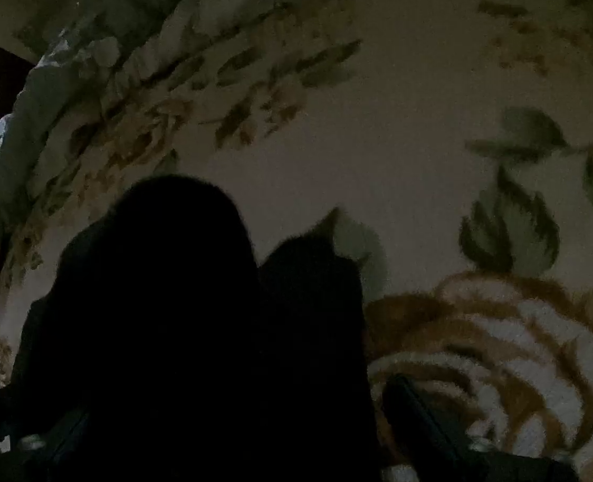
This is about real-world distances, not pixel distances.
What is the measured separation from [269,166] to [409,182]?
104 millimetres

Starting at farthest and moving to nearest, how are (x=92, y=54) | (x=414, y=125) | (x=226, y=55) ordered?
(x=92, y=54) > (x=226, y=55) > (x=414, y=125)

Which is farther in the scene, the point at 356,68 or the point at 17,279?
the point at 17,279

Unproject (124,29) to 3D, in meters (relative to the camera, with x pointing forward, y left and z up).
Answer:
(0.425, 0.279, 0.386)

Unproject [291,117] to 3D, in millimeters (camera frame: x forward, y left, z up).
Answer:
(248, 2, 98)

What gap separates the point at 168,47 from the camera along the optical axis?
43.1 centimetres

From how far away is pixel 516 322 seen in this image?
11.1cm

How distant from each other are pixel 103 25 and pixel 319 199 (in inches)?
22.05

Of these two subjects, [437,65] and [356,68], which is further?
[356,68]

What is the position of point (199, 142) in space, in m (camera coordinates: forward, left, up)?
(0.297, 0.090, 0.097)

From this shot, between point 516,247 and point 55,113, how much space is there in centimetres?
68.2

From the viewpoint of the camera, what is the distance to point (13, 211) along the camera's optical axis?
0.554 meters

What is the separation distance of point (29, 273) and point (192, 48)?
1.504 ft

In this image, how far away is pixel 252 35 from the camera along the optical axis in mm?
373

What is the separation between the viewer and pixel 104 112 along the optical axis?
0.506 m

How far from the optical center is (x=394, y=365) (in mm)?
127

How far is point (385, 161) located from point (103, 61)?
1.749 ft

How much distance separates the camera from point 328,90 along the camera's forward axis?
244 millimetres

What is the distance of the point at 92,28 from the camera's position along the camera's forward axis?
41.7 cm

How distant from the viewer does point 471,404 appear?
0.339 feet

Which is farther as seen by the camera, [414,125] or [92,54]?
[92,54]

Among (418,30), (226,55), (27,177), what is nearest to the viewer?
(418,30)

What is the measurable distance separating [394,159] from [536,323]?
117 mm
